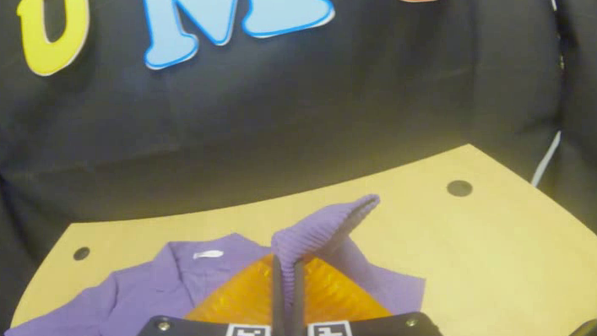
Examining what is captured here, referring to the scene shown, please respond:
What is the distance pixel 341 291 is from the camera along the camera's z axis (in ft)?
0.348

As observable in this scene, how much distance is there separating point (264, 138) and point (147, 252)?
0.361 metres

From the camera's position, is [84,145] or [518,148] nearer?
[84,145]

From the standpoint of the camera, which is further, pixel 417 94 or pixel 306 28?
pixel 417 94

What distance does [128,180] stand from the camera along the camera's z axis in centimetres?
54.0

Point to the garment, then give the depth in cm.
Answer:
[140,299], 35.3 cm

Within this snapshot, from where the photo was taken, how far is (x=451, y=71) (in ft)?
1.549

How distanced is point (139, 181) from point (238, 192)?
23.3 centimetres

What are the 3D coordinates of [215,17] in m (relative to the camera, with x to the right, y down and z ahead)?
(-0.138, -0.281, 0.370)

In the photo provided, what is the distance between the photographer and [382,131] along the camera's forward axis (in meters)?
0.528

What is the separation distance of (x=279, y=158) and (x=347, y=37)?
289mm

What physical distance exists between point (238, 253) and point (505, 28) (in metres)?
0.757

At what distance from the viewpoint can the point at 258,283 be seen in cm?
11.4

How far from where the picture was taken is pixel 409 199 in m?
0.488

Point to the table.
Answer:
(504, 261)

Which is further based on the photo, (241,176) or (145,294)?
(241,176)

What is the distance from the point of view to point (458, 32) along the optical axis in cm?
42.5

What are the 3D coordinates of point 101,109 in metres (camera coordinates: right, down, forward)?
(-0.419, -0.126, 0.455)

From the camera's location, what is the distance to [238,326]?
0.241ft
